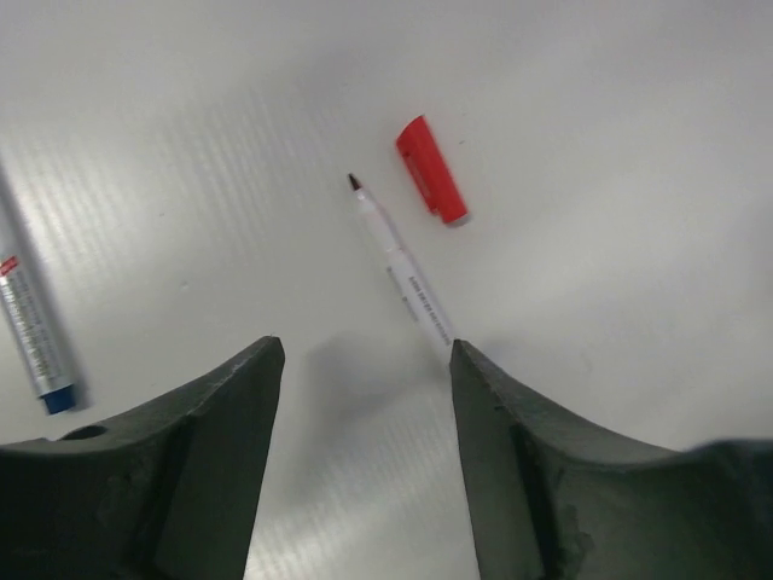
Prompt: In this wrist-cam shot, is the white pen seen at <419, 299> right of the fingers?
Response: yes

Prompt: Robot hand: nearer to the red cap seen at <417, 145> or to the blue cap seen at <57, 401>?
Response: the red cap

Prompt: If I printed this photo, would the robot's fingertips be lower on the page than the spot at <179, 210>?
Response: yes

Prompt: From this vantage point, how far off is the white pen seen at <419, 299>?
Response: 19.0 centimeters

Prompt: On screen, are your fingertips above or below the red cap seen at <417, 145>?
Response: below

